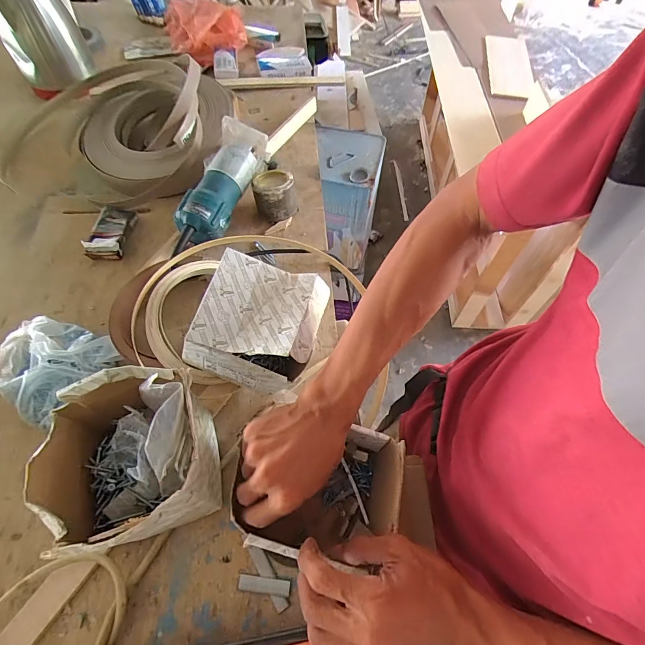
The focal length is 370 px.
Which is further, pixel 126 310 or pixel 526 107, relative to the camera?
pixel 526 107

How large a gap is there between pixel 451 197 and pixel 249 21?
1018mm

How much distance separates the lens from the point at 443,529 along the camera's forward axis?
40.2 centimetres

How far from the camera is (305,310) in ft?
1.308

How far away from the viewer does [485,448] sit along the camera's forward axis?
326mm

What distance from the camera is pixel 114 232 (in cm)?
60.2

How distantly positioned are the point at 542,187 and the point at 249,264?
0.296 meters

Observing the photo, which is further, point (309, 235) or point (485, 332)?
point (485, 332)

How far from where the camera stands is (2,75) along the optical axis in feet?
2.805

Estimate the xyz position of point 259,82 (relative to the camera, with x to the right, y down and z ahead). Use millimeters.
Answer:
(-152, -579, 884)

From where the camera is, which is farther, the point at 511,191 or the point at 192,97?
the point at 192,97

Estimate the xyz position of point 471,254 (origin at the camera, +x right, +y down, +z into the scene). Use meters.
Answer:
(0.144, -0.066, 0.353)

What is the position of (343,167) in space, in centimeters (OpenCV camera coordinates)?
(5.5, -41.2, 97.6)

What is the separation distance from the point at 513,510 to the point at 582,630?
0.282 ft

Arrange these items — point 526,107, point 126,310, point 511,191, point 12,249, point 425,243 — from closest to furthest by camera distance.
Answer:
point 511,191
point 425,243
point 126,310
point 12,249
point 526,107

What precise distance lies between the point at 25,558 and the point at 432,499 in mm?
444

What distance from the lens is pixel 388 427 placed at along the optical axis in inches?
23.65

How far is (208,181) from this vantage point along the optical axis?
0.581m

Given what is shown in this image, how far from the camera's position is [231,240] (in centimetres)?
52.5

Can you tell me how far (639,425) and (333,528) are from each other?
1.016 feet

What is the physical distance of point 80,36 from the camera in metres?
0.828

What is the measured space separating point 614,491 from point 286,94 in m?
0.961

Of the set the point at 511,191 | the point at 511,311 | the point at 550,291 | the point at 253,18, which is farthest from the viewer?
the point at 511,311
